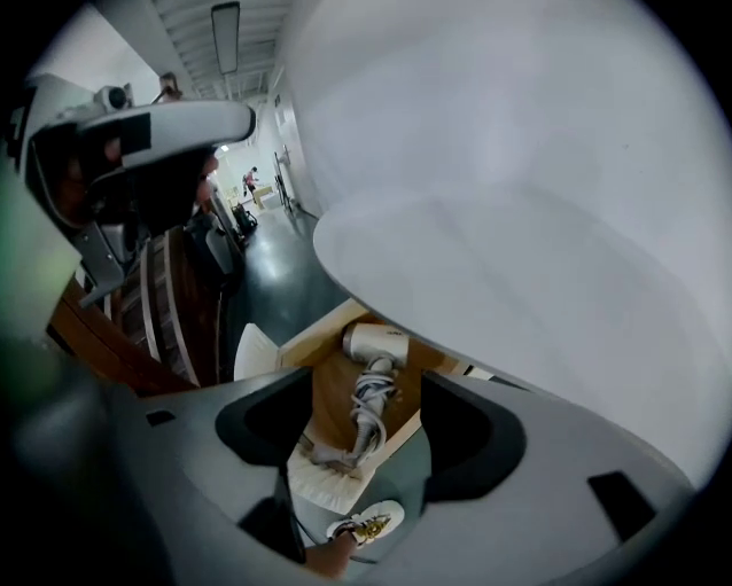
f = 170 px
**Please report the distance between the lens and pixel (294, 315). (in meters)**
Looks like 1.27 meters.

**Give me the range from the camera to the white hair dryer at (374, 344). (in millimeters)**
309 millimeters, roughly.

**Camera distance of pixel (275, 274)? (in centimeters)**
Close to 164 centimeters.

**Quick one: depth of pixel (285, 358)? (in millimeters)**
It's 264 millimeters away.

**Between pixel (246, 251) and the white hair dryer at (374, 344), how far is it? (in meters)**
Close to 2.49 meters.

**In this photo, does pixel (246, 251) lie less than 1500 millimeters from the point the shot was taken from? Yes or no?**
No

